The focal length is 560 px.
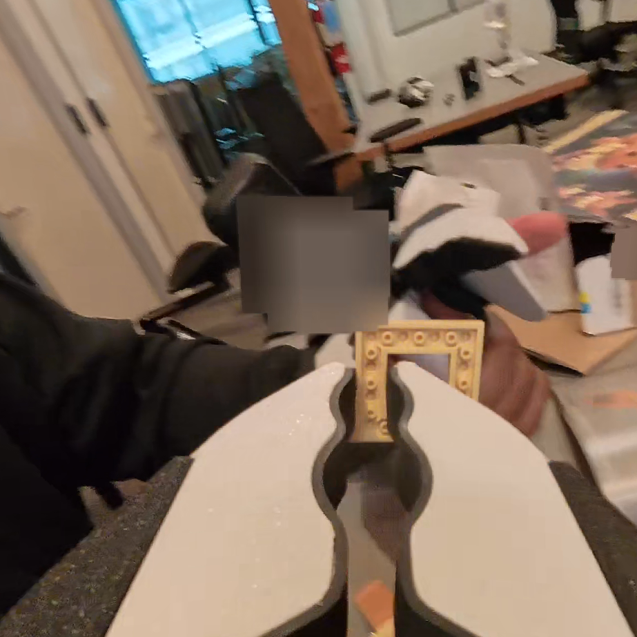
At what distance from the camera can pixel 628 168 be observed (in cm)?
50.5

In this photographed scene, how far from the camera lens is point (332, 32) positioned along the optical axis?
9.851ft

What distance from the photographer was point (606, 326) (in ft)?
1.384

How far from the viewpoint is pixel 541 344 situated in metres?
0.444

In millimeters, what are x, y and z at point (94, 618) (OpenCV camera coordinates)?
(-27, 37, 66)

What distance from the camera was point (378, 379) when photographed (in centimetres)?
14.0

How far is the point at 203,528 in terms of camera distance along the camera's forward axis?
0.079 metres

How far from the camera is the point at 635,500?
0.249 m

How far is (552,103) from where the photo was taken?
1983 mm

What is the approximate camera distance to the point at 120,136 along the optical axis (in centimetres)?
373.0
